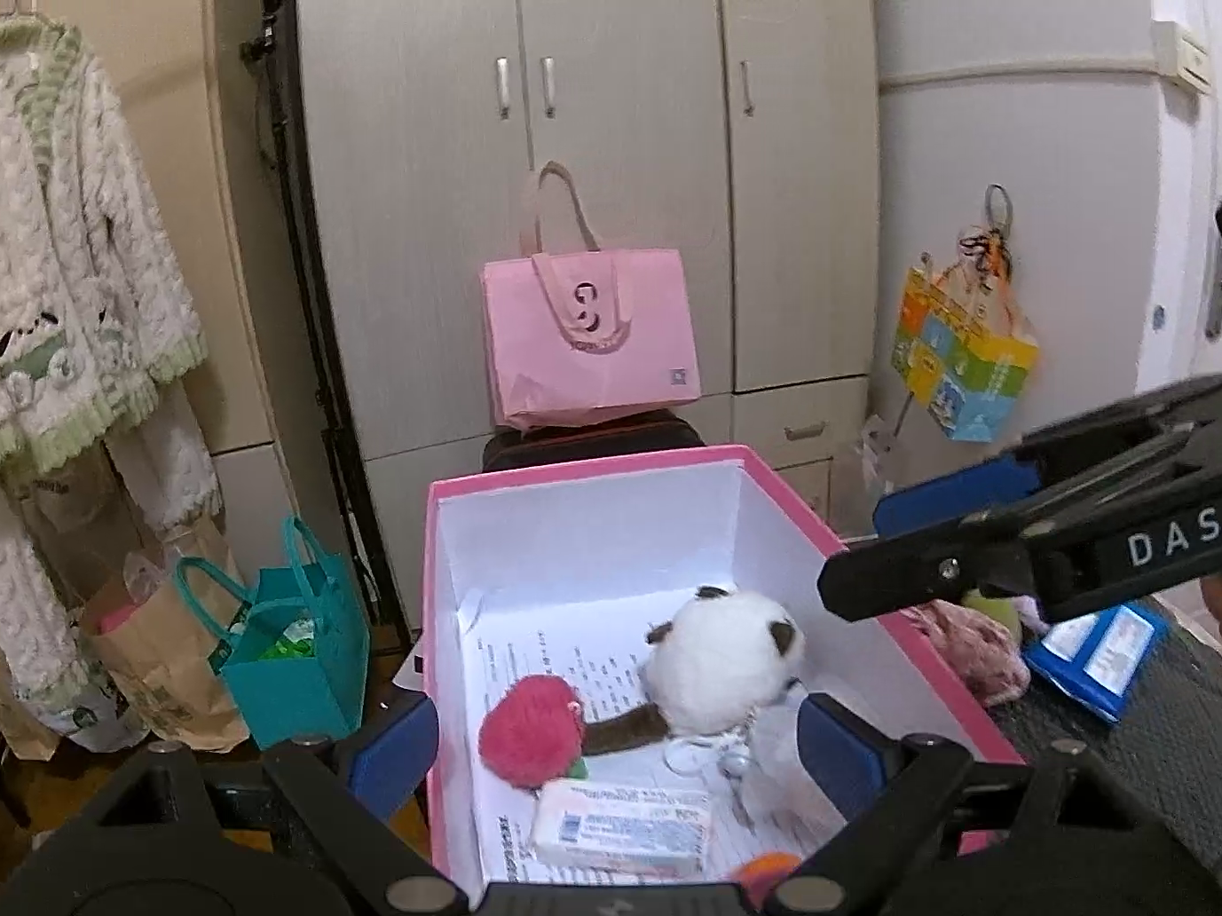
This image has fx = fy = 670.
Should a gripper that must stay clear of the red pompom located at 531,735 avoid moving right from the blue packet located at 1092,655, as seen by the camera?
A) no B) yes
A)

Reading this image like a line of Arabic text, which would you reach first, the blue packet located at 1092,655 or the red pompom?
A) the blue packet B) the red pompom
A)

